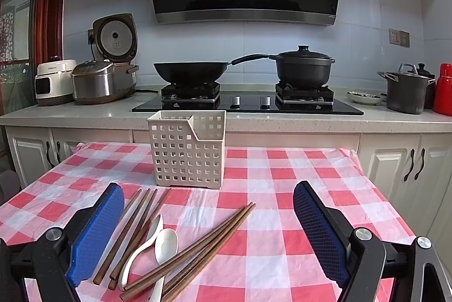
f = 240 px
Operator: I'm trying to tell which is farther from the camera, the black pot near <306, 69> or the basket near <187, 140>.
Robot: black pot
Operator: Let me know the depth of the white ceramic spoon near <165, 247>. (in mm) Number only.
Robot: 299
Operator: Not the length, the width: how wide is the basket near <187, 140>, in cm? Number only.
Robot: 14.5
